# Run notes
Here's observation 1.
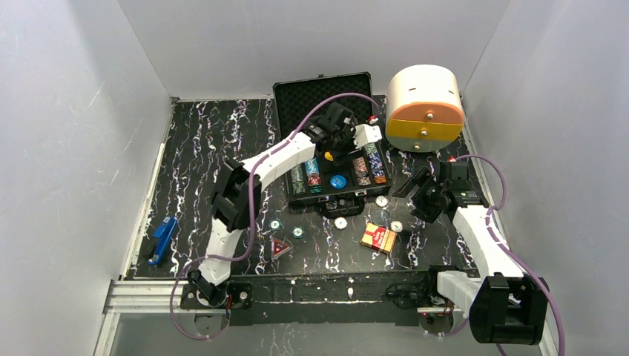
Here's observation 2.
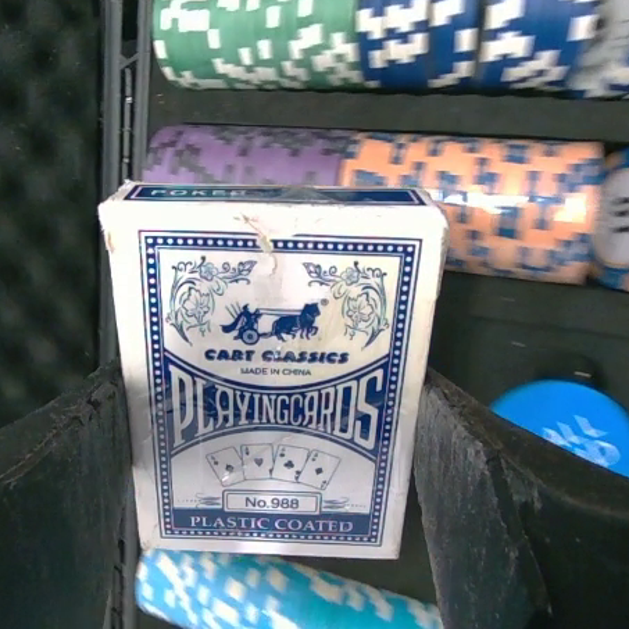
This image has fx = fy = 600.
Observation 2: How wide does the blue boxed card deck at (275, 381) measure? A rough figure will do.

64 millimeters

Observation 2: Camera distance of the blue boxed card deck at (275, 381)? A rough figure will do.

128 millimeters

